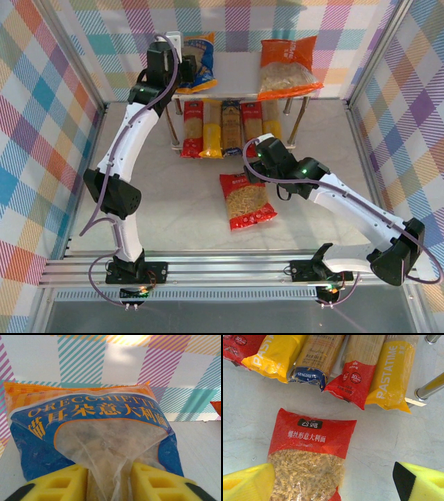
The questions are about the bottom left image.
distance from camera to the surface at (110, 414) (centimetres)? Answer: 12.5 centimetres
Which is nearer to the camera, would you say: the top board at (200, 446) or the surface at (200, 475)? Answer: the surface at (200, 475)
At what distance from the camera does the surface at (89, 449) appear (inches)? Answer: 3.7 inches
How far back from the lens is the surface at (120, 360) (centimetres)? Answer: 28.3 centimetres
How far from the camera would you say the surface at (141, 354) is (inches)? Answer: 11.1 inches
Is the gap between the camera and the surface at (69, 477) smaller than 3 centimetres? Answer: no
